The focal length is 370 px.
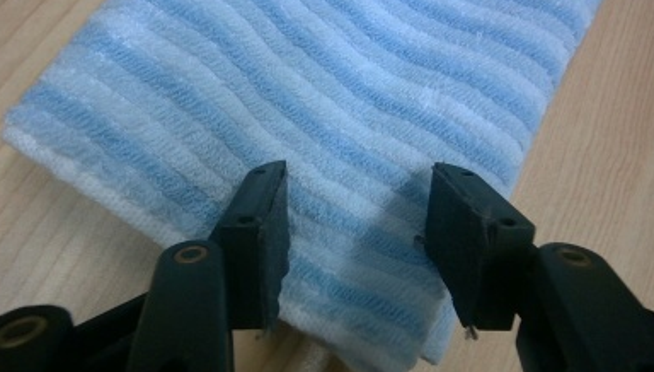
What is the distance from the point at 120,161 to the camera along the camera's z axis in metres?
0.092

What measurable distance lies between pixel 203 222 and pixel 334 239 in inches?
1.36

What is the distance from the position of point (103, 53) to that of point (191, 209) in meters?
0.046

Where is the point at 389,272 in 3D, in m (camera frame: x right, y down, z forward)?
(0.016, 0.022, 0.097)

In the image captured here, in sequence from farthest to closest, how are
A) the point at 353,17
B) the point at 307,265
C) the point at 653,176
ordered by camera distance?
1. the point at 653,176
2. the point at 353,17
3. the point at 307,265

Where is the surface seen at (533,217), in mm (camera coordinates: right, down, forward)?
(74, 11, 131)

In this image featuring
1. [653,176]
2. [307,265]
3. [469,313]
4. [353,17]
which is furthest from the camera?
[653,176]

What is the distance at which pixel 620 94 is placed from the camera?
0.149m

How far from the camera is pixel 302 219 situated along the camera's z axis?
0.101 metres

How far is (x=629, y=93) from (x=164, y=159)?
17.6cm

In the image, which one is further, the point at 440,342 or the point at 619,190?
the point at 619,190

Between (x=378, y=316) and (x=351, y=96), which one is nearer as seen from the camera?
(x=378, y=316)

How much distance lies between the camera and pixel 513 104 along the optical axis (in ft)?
0.374

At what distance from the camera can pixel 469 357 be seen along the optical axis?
0.118m

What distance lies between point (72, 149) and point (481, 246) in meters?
0.096

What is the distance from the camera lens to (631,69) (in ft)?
0.499

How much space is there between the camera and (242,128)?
0.102 m

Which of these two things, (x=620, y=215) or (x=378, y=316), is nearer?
(x=378, y=316)

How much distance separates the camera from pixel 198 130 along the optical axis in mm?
98

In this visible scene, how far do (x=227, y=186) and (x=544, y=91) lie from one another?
0.105 meters

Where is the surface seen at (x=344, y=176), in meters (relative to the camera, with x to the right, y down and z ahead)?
(0.005, -0.003, 0.105)

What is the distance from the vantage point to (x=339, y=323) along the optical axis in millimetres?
93

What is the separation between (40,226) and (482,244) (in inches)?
4.72
